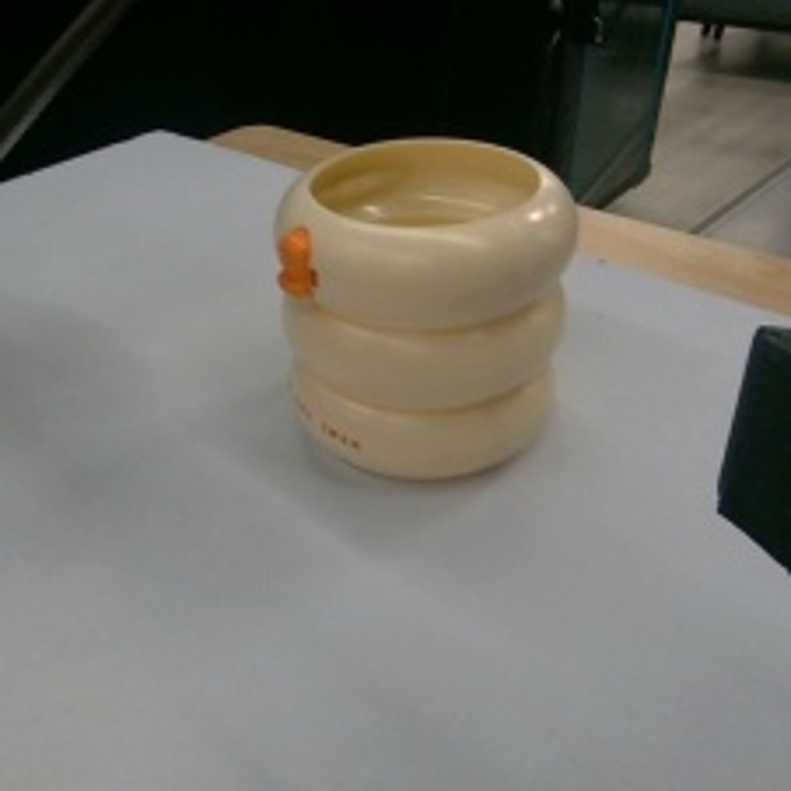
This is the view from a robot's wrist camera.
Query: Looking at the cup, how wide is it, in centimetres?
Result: roughly 9.5 cm
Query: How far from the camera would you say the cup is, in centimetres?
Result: roughly 23.1 cm
